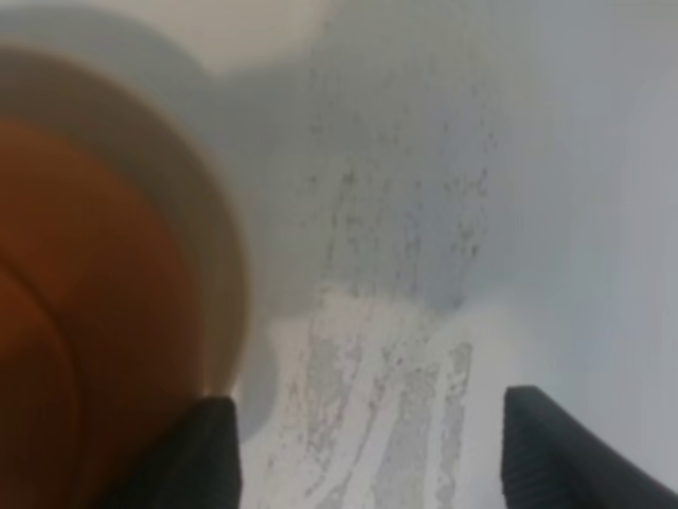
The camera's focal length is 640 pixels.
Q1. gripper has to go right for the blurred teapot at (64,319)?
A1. no

